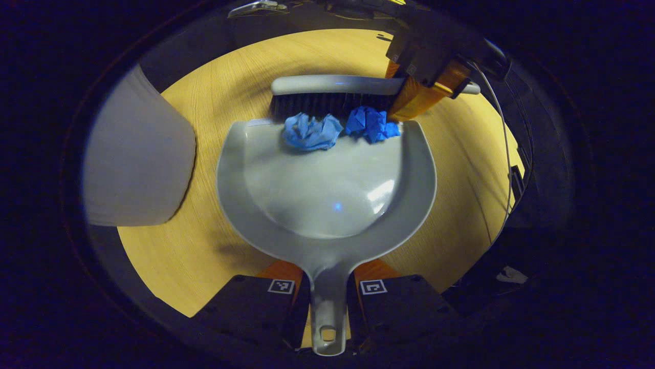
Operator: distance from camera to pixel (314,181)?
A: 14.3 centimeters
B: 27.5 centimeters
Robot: A
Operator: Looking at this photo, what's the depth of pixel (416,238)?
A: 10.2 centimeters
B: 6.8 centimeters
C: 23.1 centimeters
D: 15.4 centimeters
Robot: D
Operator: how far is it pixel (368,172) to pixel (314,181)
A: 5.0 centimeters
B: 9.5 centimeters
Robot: A
